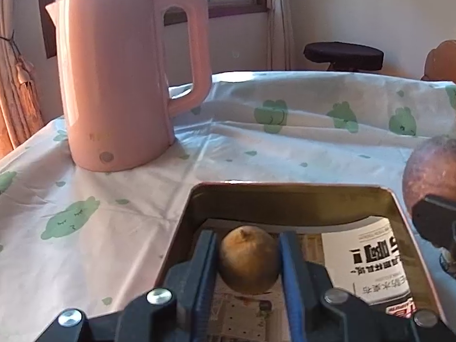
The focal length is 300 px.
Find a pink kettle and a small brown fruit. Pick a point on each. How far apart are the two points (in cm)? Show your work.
Pink kettle: pixel (119, 107), depth ≈ 29.9 cm
Small brown fruit: pixel (249, 259), depth ≈ 10.2 cm
Gap in the image plane ≈ 17.0 cm
Depth gap = 29.9 - 10.2 = 19.7 cm
Distance = √(gap in the image plane² + depth gap²) = √(17.0² + 19.7²) = 26.0 cm
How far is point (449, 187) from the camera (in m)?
0.091
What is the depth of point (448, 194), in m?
0.092
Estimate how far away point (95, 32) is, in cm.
25.5
